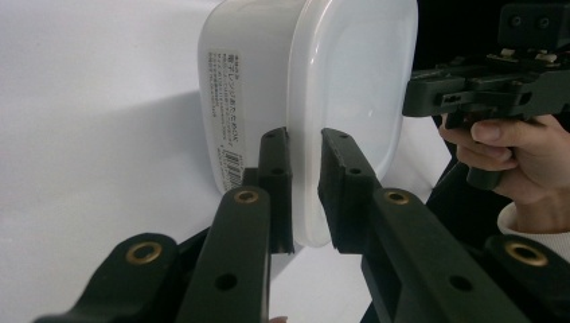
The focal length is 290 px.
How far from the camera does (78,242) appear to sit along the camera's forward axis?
11.4 cm

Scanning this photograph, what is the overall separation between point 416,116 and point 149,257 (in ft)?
0.612

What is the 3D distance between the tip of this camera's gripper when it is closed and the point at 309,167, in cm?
1.6

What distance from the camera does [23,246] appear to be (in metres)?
0.103

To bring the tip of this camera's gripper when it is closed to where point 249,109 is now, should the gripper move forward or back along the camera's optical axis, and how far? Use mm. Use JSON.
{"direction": "forward", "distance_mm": 39}

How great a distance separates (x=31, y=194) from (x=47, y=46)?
68 mm

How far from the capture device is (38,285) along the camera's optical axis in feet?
0.335

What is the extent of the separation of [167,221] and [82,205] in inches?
1.41

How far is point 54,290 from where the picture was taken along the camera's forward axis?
10.5cm

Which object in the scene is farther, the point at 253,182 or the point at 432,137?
the point at 432,137

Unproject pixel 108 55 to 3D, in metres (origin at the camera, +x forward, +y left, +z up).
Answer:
(0.148, 0.090, 0.054)

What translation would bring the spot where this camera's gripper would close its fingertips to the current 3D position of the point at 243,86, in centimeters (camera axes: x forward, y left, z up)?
(3.6, 2.5, 3.2)

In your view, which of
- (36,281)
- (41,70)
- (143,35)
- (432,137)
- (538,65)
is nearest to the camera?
(36,281)

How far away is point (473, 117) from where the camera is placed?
0.239 meters

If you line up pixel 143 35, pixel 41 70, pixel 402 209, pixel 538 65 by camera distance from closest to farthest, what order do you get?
pixel 402 209, pixel 41 70, pixel 143 35, pixel 538 65

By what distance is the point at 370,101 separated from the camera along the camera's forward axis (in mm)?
186

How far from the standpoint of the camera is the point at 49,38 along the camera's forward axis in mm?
131

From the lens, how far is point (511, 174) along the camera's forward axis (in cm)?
27.3

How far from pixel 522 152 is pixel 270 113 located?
0.767 feet

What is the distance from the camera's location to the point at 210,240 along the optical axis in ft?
0.203

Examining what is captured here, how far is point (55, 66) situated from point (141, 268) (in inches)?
4.80

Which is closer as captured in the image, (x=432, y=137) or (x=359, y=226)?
(x=359, y=226)

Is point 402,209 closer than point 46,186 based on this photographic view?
Yes

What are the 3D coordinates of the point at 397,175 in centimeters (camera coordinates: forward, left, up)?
(34.3, -13.2, -1.6)

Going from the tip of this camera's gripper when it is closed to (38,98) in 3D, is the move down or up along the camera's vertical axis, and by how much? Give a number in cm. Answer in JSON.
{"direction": "up", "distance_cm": 2.2}

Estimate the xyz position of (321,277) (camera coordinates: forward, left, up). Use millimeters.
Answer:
(201, -25, -80)

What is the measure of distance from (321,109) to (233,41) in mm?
55
